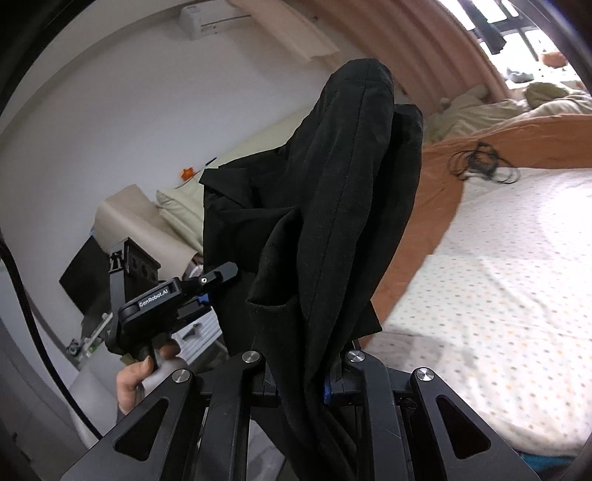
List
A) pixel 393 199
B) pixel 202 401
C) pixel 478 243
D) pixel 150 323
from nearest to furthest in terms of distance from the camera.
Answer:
pixel 202 401 < pixel 393 199 < pixel 150 323 < pixel 478 243

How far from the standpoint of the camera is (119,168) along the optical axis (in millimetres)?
801

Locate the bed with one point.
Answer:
(500, 259)

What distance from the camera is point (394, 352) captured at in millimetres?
416

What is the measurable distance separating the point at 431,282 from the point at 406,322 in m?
0.13

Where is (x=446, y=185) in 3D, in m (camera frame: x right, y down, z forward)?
(0.582, -0.269, 0.738)

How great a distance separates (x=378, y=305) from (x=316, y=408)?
527 millimetres

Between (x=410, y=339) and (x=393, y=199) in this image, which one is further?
(x=410, y=339)

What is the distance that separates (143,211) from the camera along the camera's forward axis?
0.83 metres

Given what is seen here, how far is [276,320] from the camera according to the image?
0.09 m

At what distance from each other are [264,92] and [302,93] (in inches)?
10.76

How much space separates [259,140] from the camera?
102.6 cm

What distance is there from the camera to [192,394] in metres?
0.06

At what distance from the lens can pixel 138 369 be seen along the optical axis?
0.18 metres

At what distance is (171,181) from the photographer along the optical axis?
0.93m

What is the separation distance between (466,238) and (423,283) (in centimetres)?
20.9

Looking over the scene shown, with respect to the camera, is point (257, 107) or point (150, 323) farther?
point (257, 107)

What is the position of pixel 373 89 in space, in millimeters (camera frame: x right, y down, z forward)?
(32, -72, 78)
